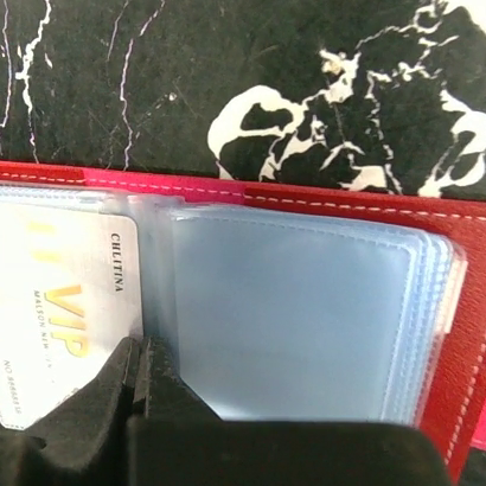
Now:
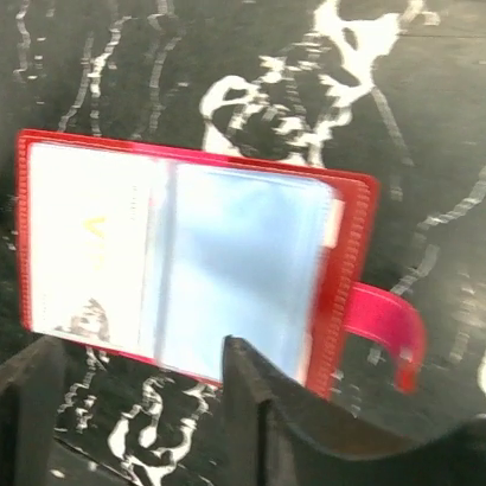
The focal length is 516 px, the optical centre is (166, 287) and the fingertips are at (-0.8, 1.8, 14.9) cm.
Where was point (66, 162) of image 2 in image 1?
out of view
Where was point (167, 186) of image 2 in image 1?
[158, 247]
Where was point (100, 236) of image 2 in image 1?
[76, 313]
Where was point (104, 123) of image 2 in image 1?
[46, 154]
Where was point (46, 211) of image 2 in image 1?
out of view
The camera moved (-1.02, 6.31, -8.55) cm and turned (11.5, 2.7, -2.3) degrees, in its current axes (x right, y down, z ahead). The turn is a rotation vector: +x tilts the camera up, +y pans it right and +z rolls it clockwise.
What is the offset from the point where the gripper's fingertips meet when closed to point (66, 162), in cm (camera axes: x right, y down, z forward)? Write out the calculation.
Match in image 1: out of view, so can't triangulate
Estimated depth ≈ 22.9 cm
Right of the camera = (x - centre x) * depth / focal length = (66 - 166) * 22.9 / 516 = -4.4 cm
Down from the camera = (y - centre y) * depth / focal length = (162 - 287) * 22.9 / 516 = -5.5 cm
Offset = (right, down, depth) - fingertips = (-4.4, -5.5, 22.9) - (-0.8, 1.8, 14.9) = (-3.6, -7.3, 8.0) cm
Between the fingers? no
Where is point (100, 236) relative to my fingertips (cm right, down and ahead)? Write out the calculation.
Match in image 1: (76, 313)
Lens distortion: small
With the camera's turn undone = (76, 313) rotated by (-11.5, -2.7, 2.3) degrees = (44, 416)
Parallax in y = 416 - 236 = 180 px
Pixels from centre = 416 - 287 = 129 px
Depth = (focal length * move down - pixels from centre * move ahead) / parallax = (516 * 6.31 - 129 * (-8.55)) / 180 = (3255.96 - (-1102.95)) / 180 = 4358.91 / 180 = 24.2 cm
Right of the camera = (x - centre x) * depth / focal length = (100 - 166) * 24.2 / 516 = -3.1 cm
Down from the camera = (y - centre y) * depth / focal length = (236 - 287) * 24.2 / 516 = -2.4 cm
Offset = (right, down, depth) - fingertips = (-3.1, -2.4, 24.2) - (-0.8, 1.8, 14.9) = (-2.3, -4.2, 9.3) cm
Between the fingers? no
